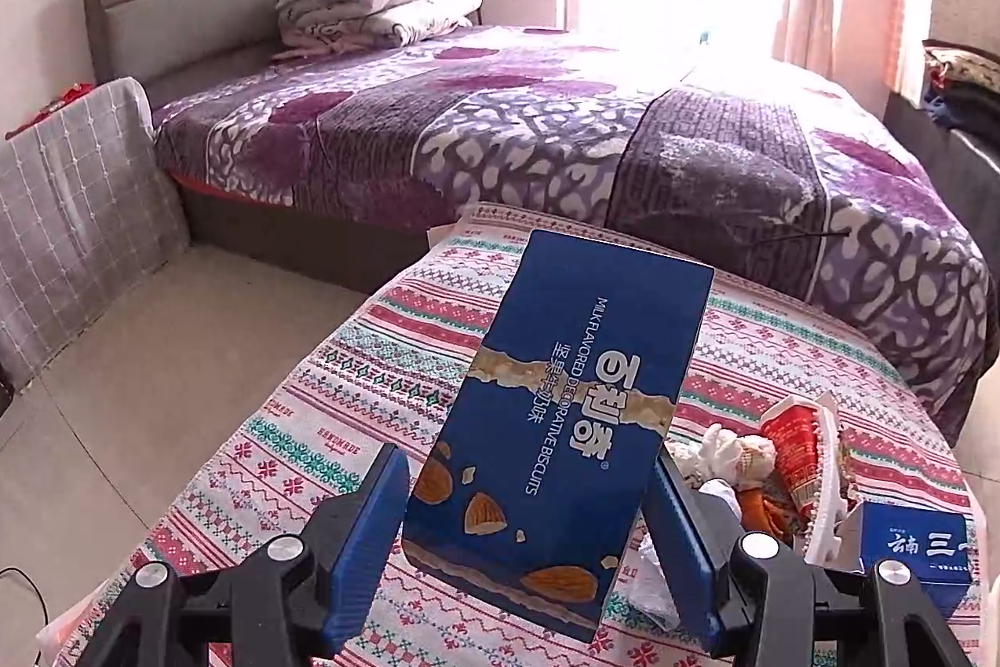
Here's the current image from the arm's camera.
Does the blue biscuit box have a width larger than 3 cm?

yes

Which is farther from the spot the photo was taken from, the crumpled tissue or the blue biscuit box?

the crumpled tissue

